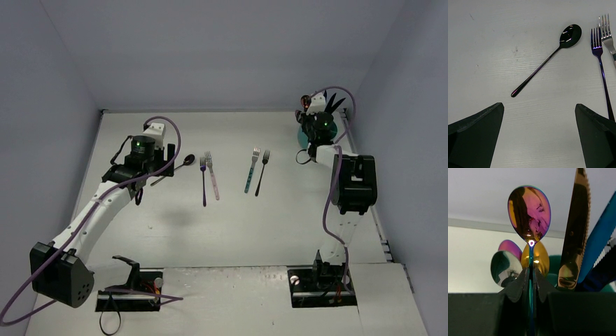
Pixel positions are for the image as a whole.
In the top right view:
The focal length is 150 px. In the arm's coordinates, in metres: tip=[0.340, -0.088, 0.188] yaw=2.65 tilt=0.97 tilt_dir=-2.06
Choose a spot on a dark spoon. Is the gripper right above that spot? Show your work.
Dark spoon: at (546, 61)
Going straight down, the gripper lands at: (542, 104)
Offset right in the picture ≈ 0.008 m
Offset up in the picture ≈ 0.094 m
Picture right, in the arm's axes = (cos(yaw), sin(yaw)) = (cos(2.65), sin(2.65)) = (-0.882, 0.472)
Picture up, in the arm's axes = (-sin(yaw), cos(yaw)) = (-0.472, -0.882)
Move = offset right × picture right + offset up × picture up = 0.008 × (-0.882, 0.472) + 0.094 × (-0.472, -0.882) = (-0.051, -0.079) m
New position = tip + move = (0.340, -0.088) + (-0.051, -0.079) = (0.289, -0.167) m
Distance to move = √((-0.051)² + (-0.079)²) = 0.094 m
Lined up (within 0.02 m)? 0.094 ≥ 0.02, so no
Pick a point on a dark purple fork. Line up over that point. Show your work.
Dark purple fork: at (602, 72)
Going straight down, the gripper lands at: (542, 104)
Offset right in the picture ≈ 0.129 m
Offset up in the picture ≈ 0.069 m
Picture right, in the arm's axes = (cos(yaw), sin(yaw)) = (cos(2.65), sin(2.65)) = (-0.882, 0.472)
Picture up, in the arm's axes = (-sin(yaw), cos(yaw)) = (-0.472, -0.882)
Move = offset right × picture right + offset up × picture up = 0.129 × (-0.882, 0.472) + 0.069 × (-0.472, -0.882) = (-0.146, 0.000) m
New position = tip + move = (0.340, -0.088) + (-0.146, 0.000) = (0.194, -0.088) m
Distance to move = √((-0.146)² + 0.000²) = 0.146 m
Already lined up (within 0.02 m)? 0.146 ≥ 0.02, so no
